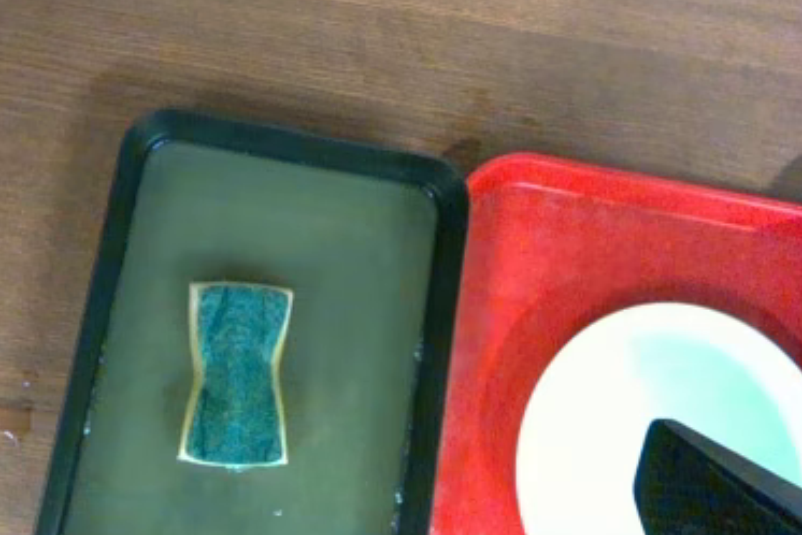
How far forward until the jaws are level with the white plate at pixel (667, 362)? about 25.4 cm
Sideways adjustment for the white plate at pixel (667, 362)? 21.3 cm to the right
